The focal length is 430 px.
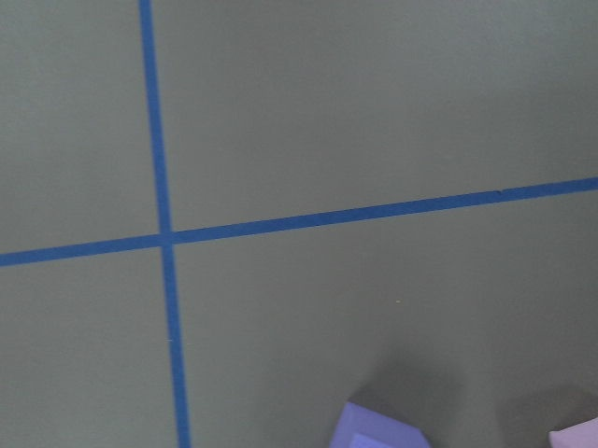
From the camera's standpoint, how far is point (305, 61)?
1.129 feet

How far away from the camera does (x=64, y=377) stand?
1.087 feet

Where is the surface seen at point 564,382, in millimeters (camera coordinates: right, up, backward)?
(203, -120, -330)

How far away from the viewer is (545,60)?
0.344 meters

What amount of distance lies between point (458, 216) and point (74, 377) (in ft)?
1.053

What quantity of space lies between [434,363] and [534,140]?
7.53 inches

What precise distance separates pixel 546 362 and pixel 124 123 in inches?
14.79

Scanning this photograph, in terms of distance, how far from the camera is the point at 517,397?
329 mm

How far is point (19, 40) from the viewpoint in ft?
1.134

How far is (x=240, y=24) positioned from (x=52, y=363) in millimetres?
303

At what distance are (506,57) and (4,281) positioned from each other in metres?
0.432

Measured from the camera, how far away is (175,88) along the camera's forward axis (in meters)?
0.343

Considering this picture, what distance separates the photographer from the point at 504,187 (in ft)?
1.111

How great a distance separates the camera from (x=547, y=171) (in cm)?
33.9

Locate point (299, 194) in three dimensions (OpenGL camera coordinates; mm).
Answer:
(0, 24, -339)

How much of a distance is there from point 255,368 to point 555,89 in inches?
12.66

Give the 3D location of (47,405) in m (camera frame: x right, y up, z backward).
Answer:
(-0.193, -0.138, -0.330)

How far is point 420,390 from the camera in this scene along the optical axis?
12.99 inches
